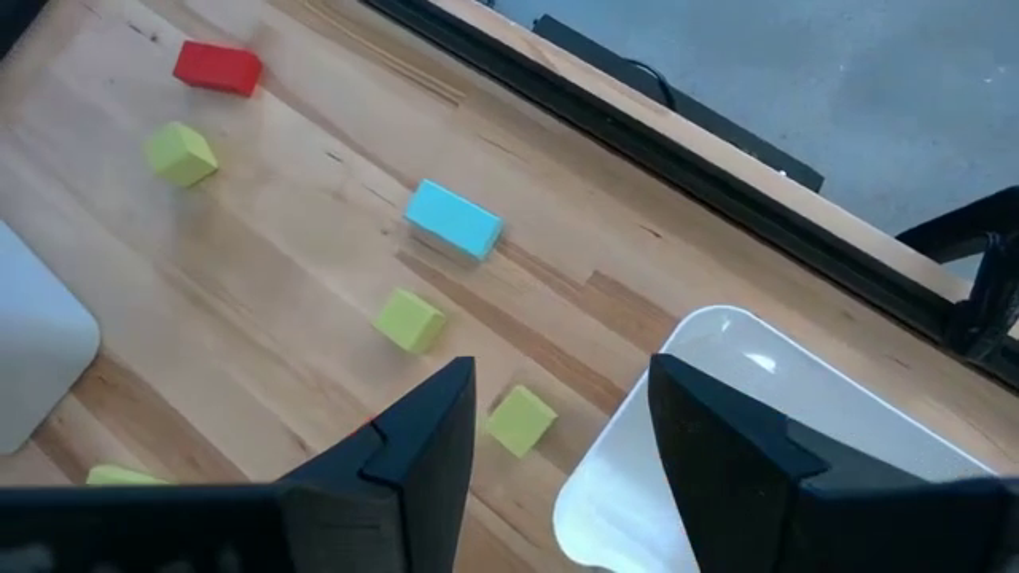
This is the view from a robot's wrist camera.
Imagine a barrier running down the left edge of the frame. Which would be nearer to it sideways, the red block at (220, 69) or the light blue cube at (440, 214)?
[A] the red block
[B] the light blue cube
[A] the red block
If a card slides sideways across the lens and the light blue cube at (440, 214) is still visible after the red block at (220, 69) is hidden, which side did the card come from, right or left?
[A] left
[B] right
[A] left
